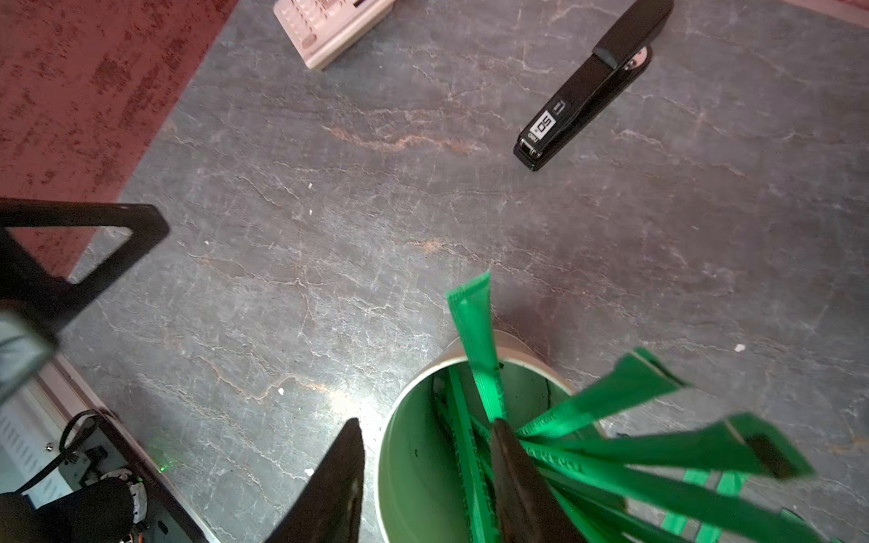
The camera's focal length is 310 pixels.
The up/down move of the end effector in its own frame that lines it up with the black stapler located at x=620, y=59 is 4.6 in up.
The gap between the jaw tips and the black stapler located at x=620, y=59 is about 11.8 in.
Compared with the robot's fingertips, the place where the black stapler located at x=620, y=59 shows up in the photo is higher.
